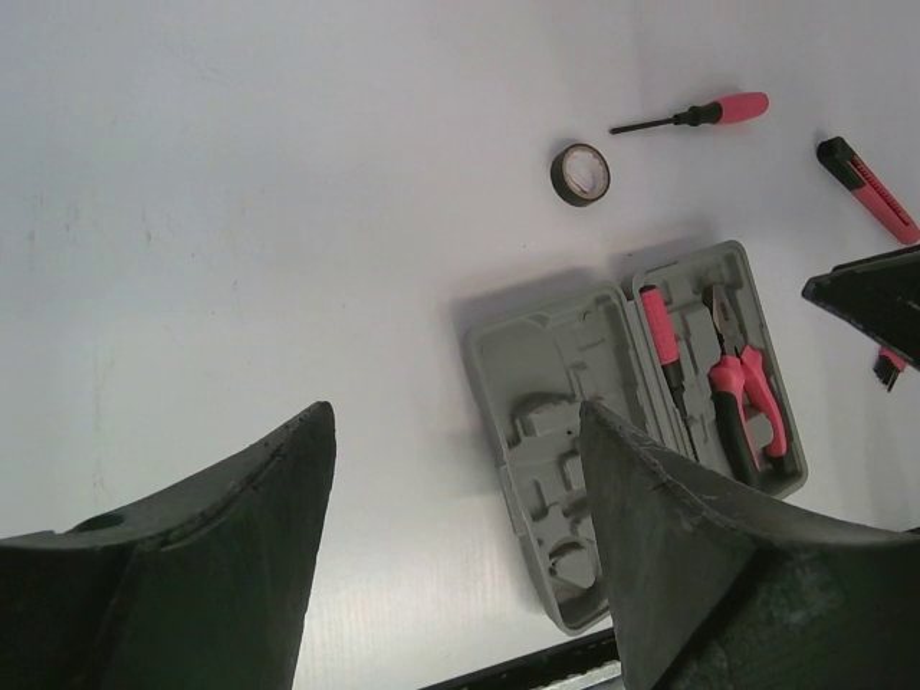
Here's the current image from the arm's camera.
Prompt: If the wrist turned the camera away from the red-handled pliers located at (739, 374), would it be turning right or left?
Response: left

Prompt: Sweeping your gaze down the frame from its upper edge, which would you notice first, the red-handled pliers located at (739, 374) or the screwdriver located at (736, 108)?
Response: the screwdriver

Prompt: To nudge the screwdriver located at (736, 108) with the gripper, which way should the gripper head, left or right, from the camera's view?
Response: right

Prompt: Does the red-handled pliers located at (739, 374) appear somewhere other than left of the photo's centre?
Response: yes

